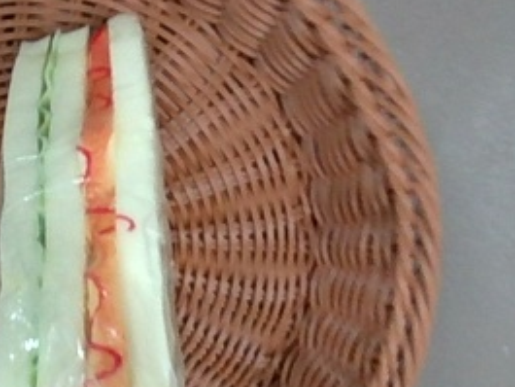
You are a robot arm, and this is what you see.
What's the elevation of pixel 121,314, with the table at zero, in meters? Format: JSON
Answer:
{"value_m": 0.116}
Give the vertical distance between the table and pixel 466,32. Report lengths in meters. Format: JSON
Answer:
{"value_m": 0.000}
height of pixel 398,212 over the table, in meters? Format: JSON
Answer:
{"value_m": 0.059}
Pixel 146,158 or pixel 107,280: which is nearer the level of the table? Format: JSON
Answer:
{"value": "pixel 146,158"}
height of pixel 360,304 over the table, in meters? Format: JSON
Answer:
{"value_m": 0.040}
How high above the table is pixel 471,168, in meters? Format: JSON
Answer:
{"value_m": 0.000}
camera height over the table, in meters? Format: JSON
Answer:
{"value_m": 0.314}
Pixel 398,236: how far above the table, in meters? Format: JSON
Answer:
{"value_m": 0.059}
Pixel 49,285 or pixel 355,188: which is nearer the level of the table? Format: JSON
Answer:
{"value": "pixel 355,188"}
